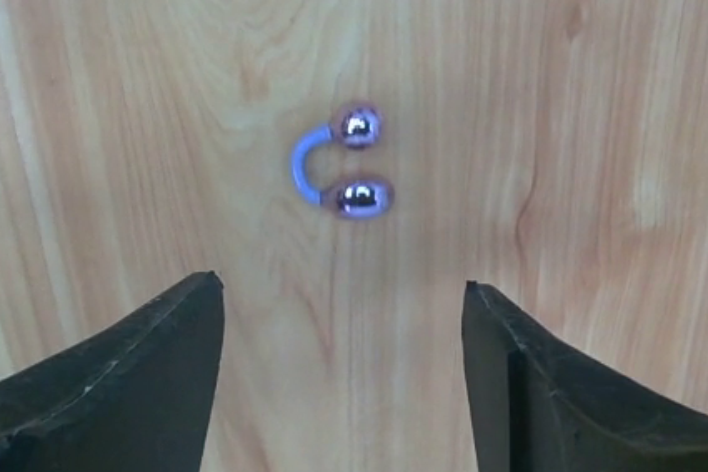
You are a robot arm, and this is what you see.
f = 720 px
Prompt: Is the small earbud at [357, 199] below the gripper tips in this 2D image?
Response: no

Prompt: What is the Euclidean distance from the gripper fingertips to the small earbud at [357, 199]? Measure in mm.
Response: 50 millimeters

